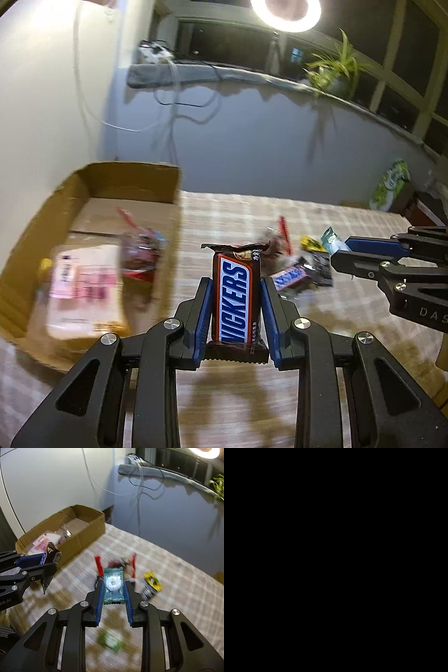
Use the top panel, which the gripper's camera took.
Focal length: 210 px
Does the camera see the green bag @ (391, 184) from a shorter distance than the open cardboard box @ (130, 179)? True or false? False.
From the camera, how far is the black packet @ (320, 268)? 24.9 centimetres.
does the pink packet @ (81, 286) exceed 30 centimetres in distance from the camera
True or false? False.
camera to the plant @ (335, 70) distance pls 49.8 centimetres.
